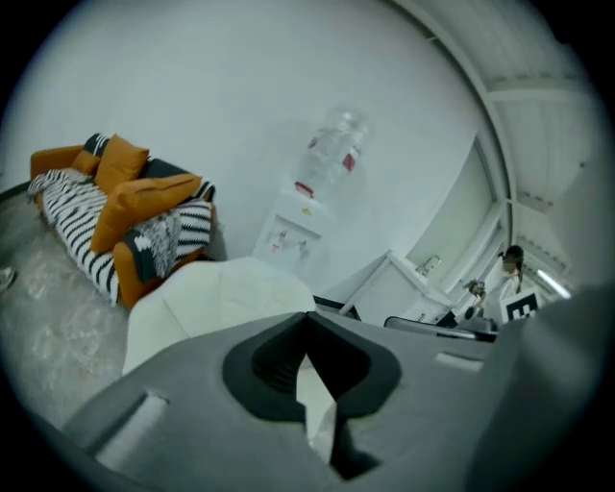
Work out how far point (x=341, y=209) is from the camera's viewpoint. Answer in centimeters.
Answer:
86.0 centimeters.
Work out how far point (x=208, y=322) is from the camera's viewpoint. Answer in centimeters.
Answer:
44.6 centimeters.
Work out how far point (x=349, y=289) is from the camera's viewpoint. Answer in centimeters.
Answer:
120.8 centimeters.
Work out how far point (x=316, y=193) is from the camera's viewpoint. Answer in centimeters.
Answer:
60.2 centimeters.
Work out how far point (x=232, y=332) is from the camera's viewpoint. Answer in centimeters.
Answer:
7.2 centimeters.
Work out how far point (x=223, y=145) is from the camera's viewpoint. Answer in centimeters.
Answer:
63.0 centimeters.
